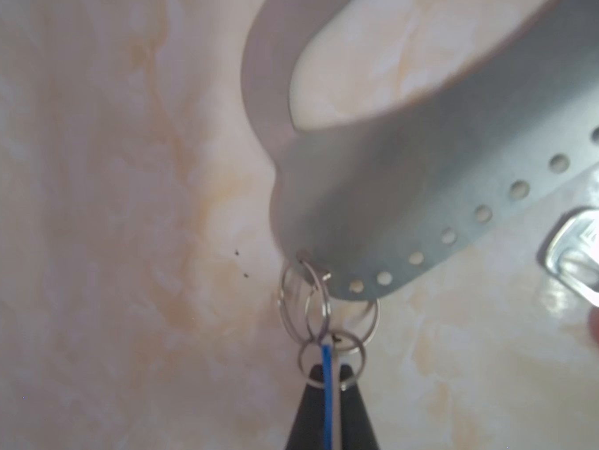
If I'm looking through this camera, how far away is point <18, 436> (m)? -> Maybe 0.168 m.
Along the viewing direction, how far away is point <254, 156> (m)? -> 0.091 m from the camera.
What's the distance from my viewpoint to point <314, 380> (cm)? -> Roughly 8.7 cm from the viewpoint.
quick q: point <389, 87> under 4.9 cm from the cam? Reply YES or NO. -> NO.
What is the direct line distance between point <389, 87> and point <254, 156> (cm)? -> ~4.3 cm
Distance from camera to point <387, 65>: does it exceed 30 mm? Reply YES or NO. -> YES.
